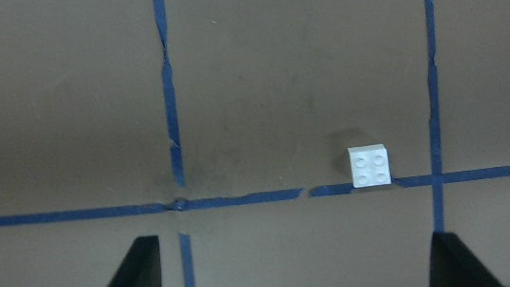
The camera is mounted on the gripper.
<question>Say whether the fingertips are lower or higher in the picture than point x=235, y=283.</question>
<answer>Higher</answer>
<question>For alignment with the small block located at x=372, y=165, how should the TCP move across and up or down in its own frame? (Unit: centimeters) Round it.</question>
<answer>Right by 8 cm, then down by 3 cm</answer>
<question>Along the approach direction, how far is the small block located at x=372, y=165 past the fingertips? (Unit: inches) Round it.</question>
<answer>9 in</answer>
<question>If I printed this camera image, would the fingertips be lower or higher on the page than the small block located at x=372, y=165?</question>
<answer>Lower</answer>
